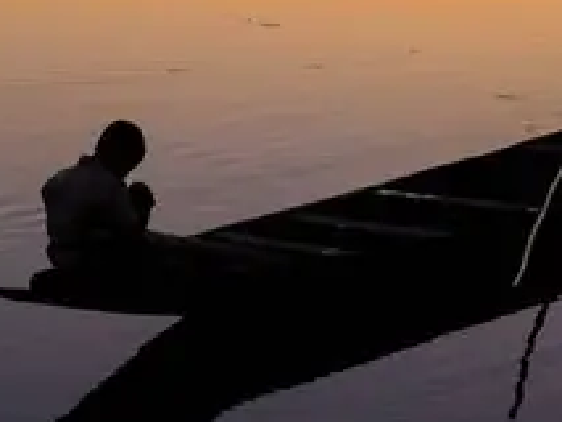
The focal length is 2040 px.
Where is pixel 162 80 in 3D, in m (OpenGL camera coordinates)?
(-0.86, 0.95, -14.97)

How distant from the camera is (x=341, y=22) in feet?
54.8

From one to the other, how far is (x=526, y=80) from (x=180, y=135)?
9.04ft

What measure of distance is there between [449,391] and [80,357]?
5.86 ft

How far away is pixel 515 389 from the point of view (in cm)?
922

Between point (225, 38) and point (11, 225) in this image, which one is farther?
point (225, 38)

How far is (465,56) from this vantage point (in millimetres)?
15410

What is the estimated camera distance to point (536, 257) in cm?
1038

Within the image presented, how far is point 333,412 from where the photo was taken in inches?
356

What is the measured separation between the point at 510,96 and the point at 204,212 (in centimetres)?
332

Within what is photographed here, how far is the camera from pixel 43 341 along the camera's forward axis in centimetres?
998

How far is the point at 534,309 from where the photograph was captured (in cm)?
1027

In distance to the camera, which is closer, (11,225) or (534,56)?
(11,225)

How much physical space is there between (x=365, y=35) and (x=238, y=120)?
105 inches

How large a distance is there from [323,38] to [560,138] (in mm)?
4407

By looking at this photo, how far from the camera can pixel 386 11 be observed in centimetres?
1709

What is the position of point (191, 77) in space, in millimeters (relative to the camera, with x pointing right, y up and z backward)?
(-650, 971, -14990)

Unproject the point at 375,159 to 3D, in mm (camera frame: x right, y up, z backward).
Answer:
(599, 325, -12918)

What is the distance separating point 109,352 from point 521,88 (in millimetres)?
5576

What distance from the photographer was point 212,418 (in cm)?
903
